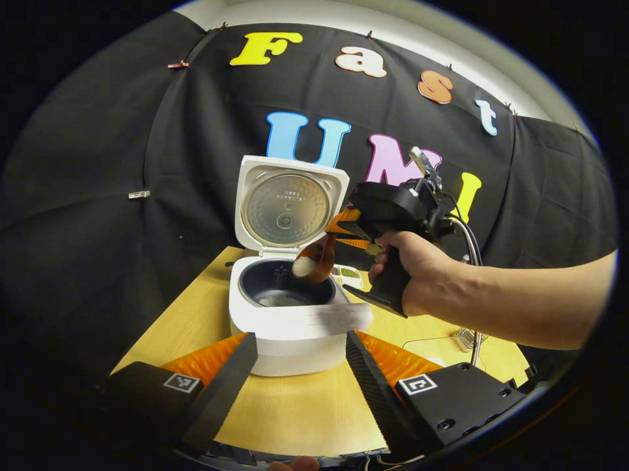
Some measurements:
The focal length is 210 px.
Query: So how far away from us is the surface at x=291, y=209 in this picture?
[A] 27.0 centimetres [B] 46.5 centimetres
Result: B
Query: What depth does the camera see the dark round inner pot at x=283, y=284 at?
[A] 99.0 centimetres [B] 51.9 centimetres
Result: B
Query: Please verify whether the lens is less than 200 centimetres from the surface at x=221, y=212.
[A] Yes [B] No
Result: A
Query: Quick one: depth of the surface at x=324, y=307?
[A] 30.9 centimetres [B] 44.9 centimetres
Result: A
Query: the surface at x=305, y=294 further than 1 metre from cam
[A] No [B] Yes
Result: A
